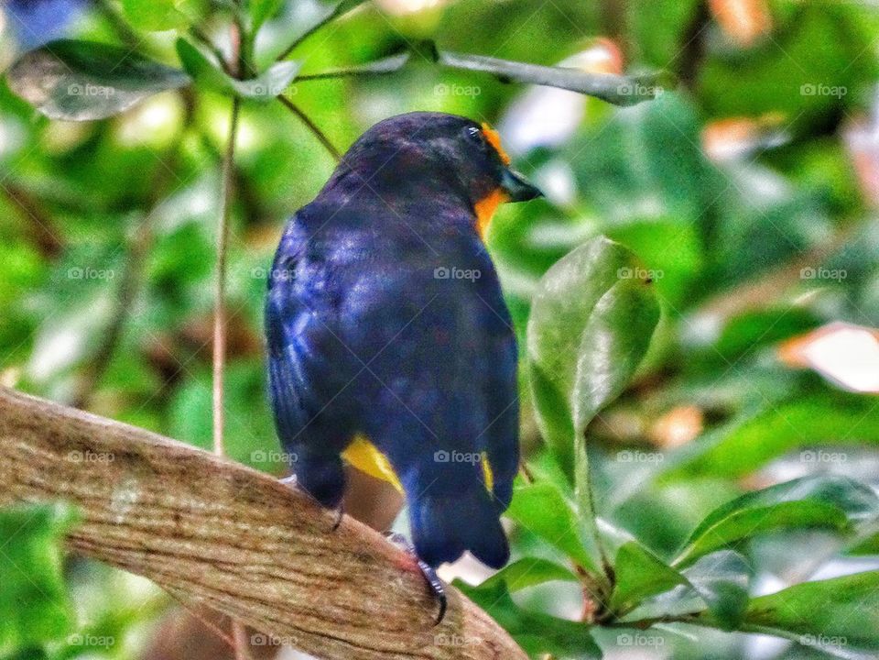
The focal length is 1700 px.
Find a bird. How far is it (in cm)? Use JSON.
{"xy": [404, 332], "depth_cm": 35.6}
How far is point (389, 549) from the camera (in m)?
0.350
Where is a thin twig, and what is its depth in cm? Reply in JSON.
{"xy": [222, 287], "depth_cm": 38.6}
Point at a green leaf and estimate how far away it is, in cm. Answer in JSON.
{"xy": [586, 337], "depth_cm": 36.0}
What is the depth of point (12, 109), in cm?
39.5
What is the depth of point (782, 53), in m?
0.428
